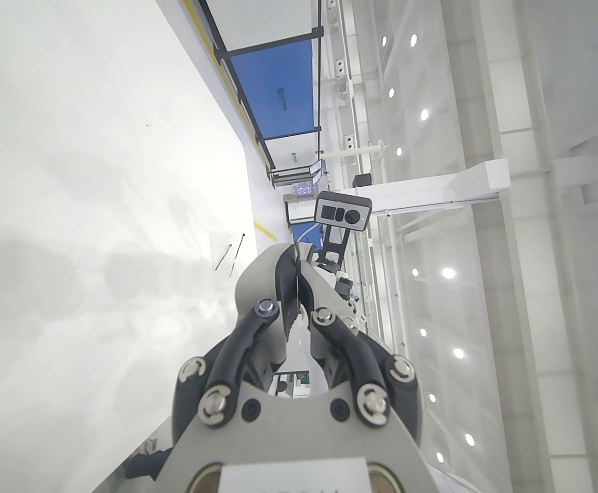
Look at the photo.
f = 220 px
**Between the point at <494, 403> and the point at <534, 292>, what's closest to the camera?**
the point at <534, 292>

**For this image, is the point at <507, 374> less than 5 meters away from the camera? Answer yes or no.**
yes

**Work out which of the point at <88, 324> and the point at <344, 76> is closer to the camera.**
the point at <88, 324>

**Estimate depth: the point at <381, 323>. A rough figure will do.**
5.2 meters

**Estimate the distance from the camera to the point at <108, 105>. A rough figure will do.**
0.2 meters

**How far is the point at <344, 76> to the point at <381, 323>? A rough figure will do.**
5.8 meters

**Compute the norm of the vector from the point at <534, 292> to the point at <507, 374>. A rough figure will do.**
1.3 meters

